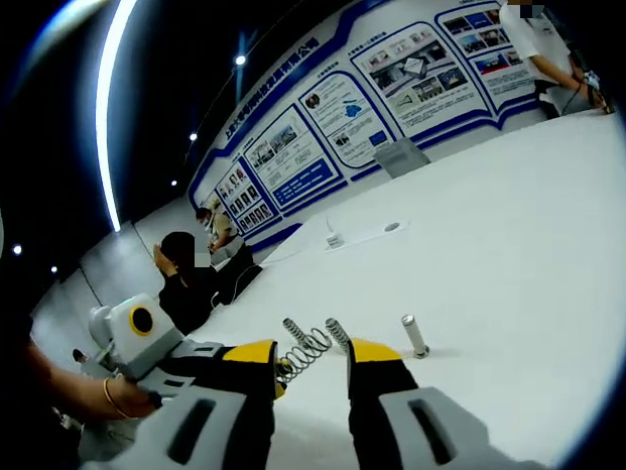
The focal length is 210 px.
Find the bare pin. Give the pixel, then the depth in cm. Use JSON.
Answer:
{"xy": [414, 335], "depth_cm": 16.0}

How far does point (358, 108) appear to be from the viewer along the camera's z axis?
1856 mm

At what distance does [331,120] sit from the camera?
81.46 inches

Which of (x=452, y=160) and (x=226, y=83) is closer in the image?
(x=452, y=160)

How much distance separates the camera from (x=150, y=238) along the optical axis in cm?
357.0

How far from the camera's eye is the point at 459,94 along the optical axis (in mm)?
1266

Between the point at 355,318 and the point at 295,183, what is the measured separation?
2.623m

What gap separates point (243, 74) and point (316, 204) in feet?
6.825

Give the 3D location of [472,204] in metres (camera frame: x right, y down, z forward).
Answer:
(0.334, -0.067, 0.351)

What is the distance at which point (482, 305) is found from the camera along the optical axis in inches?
6.58

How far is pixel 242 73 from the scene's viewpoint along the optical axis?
204.6 cm

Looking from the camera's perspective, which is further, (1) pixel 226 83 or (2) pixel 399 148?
(1) pixel 226 83

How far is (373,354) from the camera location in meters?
0.082

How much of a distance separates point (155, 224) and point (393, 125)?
4767 millimetres

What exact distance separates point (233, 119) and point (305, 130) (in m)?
1.255

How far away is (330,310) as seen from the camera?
346 mm

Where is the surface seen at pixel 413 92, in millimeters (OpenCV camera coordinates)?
(942, -1350, 1495)

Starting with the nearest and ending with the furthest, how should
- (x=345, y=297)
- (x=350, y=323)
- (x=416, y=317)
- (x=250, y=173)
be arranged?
(x=416, y=317)
(x=350, y=323)
(x=345, y=297)
(x=250, y=173)
